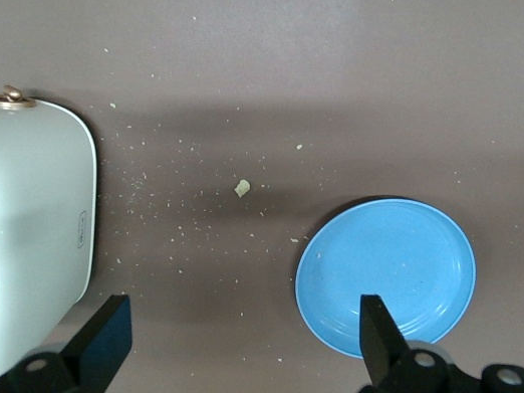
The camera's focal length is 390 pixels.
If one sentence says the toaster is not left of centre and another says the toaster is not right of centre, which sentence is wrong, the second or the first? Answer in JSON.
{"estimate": "the first"}
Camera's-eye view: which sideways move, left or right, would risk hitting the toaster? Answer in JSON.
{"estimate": "left"}
